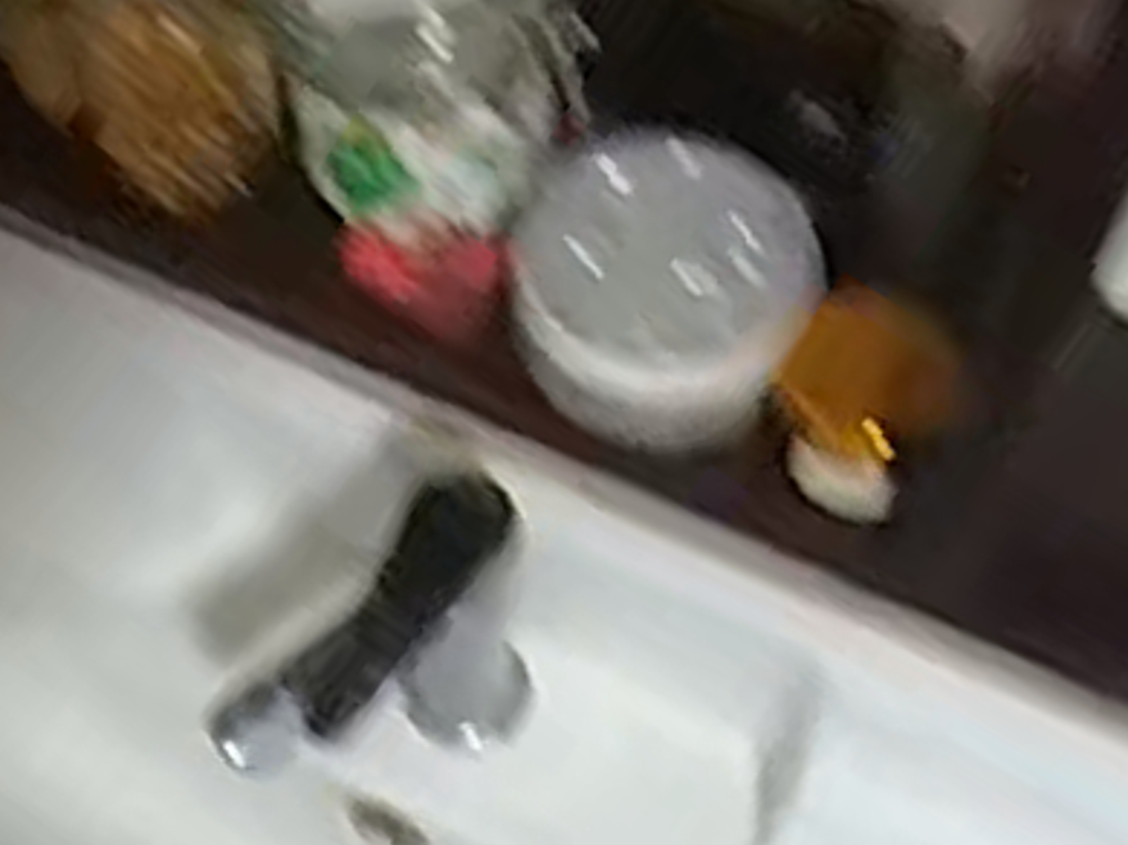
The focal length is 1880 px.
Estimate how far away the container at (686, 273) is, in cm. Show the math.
Opposite edges: (666, 132), (666, 455)
Actual size ≈ 8.6 cm
Size in pixels = 455 - 132 = 323 px
Distance = focal length · actual size / size in pixels = 1880 · 8.6 / 323 = 50.1 cm
